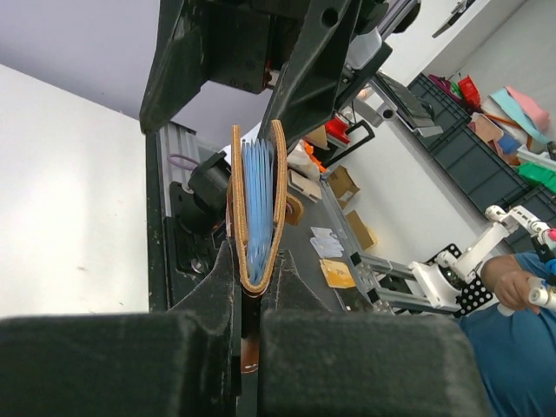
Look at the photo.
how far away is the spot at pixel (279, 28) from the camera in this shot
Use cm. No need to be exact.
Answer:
21 cm
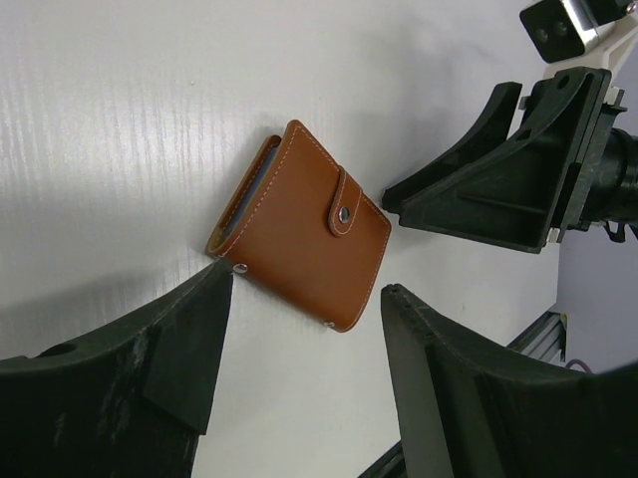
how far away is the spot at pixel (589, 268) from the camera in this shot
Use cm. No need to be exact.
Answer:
67 cm
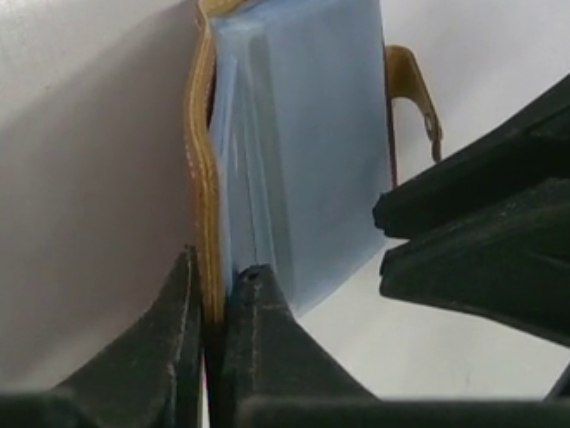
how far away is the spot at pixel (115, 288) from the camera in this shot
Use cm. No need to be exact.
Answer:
18 cm
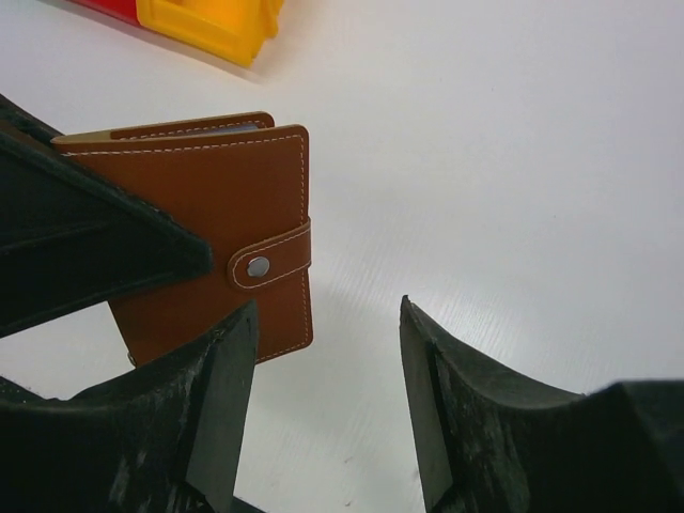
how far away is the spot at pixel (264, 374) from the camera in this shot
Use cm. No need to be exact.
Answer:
38 cm
